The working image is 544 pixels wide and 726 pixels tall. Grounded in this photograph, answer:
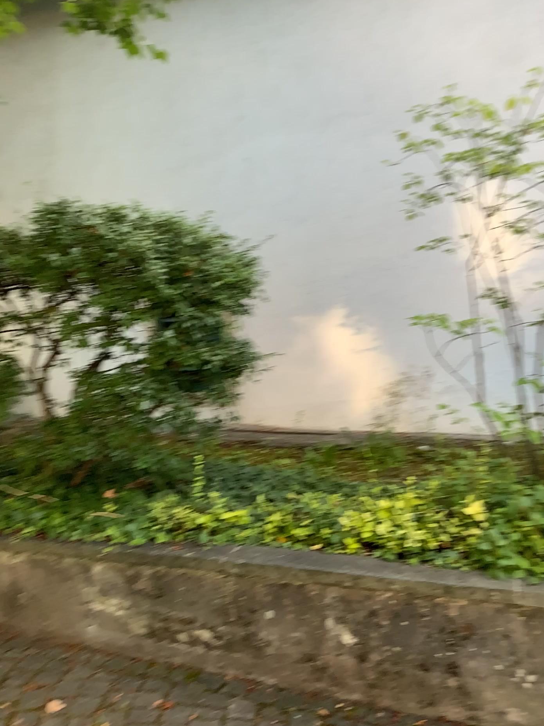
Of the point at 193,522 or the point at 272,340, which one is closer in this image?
the point at 193,522

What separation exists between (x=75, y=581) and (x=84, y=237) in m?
1.55

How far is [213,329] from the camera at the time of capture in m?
2.76

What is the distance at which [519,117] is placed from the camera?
281 cm

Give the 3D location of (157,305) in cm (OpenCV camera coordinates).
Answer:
(-50, -25, 271)

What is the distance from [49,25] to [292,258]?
220 centimetres

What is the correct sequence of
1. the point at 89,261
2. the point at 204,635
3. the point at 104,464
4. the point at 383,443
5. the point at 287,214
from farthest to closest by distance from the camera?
the point at 383,443 > the point at 287,214 > the point at 104,464 > the point at 89,261 > the point at 204,635

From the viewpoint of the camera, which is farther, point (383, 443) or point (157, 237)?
point (383, 443)

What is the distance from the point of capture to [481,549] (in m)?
2.21

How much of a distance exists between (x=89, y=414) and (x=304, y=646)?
1580 millimetres

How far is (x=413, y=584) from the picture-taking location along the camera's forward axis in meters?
2.19

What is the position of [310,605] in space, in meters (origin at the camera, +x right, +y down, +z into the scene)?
(0.14, 0.91, 2.36)

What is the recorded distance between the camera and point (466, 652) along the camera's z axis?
2122 millimetres

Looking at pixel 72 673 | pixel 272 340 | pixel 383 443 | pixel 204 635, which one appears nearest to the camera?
pixel 72 673

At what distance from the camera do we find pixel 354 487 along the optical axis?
290cm

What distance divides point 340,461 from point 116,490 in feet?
4.10

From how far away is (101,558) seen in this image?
2.78 m

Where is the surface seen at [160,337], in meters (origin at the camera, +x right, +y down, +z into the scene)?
(-0.49, -0.11, 2.72)

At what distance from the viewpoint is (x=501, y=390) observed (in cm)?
449

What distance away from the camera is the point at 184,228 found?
8.79 ft

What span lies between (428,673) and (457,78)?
102 inches

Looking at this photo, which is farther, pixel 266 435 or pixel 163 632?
pixel 266 435

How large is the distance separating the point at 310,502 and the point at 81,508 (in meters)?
1.08
